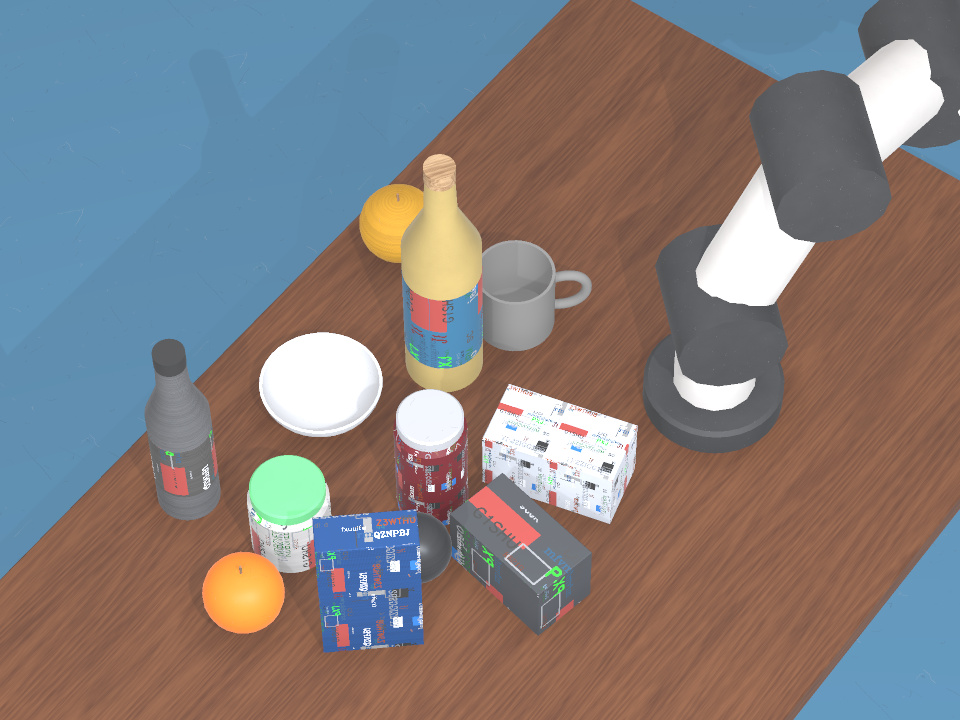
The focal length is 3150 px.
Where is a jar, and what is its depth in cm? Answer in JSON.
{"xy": [431, 454], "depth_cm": 287.7}
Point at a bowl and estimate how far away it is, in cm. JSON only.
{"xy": [320, 384], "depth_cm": 307.2}
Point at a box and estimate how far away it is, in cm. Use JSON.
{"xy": [560, 452], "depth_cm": 293.9}
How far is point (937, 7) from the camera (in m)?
2.92
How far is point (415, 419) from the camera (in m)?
2.88
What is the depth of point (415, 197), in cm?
312.2
